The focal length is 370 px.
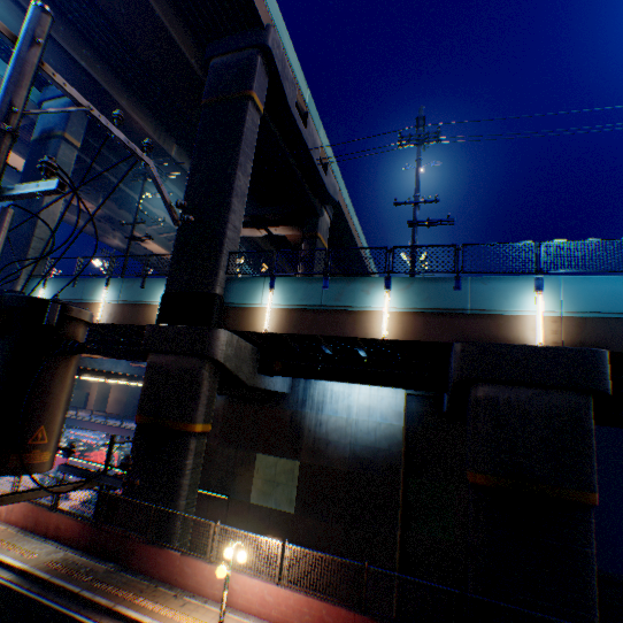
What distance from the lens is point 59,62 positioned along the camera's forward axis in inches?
833

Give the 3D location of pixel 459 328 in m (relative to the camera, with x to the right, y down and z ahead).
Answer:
(5.34, 0.62, 13.80)

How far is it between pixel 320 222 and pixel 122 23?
64.5 feet

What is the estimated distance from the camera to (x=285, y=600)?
10.9m

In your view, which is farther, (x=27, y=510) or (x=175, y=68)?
(x=175, y=68)

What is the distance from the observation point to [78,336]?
3.61 metres

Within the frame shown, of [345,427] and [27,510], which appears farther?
[345,427]

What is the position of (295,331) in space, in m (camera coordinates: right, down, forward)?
(-0.70, 0.87, 15.64)

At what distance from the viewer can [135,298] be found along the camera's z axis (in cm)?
1876

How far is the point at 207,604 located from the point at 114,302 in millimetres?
14491

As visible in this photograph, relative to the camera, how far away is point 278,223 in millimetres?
36005

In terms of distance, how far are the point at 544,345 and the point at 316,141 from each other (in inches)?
863

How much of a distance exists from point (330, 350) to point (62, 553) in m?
13.5

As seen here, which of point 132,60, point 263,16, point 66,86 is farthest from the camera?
point 132,60

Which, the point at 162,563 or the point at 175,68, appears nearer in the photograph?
the point at 162,563

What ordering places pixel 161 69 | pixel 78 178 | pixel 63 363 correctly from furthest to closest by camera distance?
1. pixel 78 178
2. pixel 161 69
3. pixel 63 363

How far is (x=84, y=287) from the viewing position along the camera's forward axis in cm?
2008

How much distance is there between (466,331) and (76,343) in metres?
12.9

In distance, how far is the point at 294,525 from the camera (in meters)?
21.9

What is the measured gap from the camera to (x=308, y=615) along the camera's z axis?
10.6m

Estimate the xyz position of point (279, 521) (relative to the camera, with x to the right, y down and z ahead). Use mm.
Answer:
(-1988, 12844, 22212)

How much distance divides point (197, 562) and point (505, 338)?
42.6ft

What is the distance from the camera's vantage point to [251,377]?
61.5 ft
